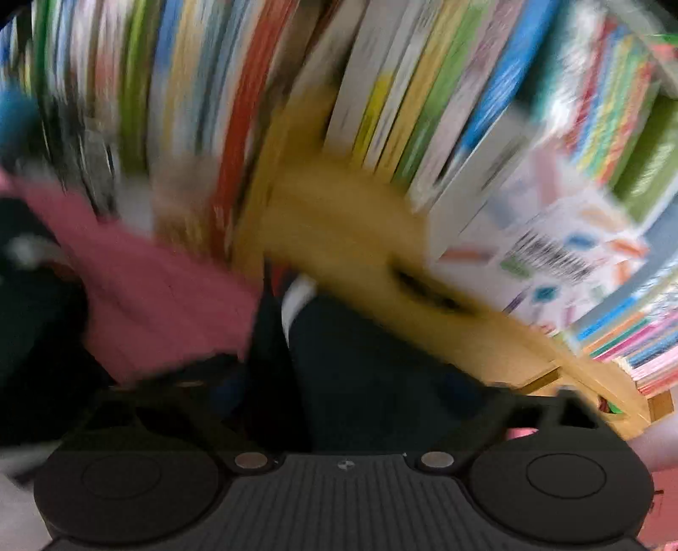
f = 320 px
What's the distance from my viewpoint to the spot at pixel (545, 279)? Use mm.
approx. 156 millimeters
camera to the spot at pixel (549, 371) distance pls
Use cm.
approx. 20.8 centimeters
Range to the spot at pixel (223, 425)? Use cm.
approx. 6.8 centimeters
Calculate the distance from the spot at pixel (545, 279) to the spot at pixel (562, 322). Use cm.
approx. 5.2 centimeters
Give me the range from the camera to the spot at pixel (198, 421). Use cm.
approx. 6.8 centimeters
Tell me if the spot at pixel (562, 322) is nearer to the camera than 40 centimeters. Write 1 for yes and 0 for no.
1
